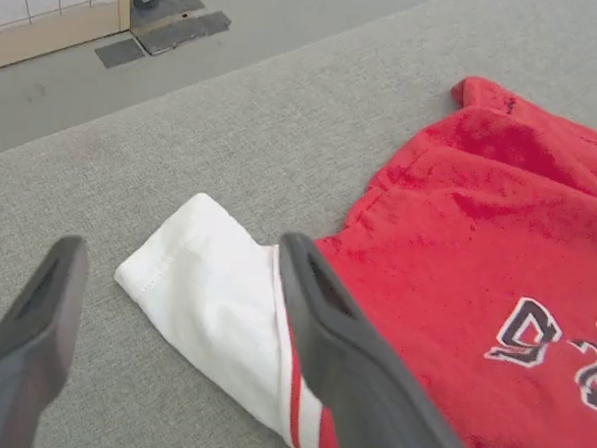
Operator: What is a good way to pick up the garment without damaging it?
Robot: Pinch a fold of the fabric gently and lift it slowly so it doesn't snag or stretch.
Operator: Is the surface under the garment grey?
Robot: Yes, the garment is lying on a grey surface.
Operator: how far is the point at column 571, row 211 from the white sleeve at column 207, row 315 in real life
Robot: Best guess: 21 cm.
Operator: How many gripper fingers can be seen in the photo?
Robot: Two gripper fingers can be seen.
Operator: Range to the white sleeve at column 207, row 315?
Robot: 22 cm or so.
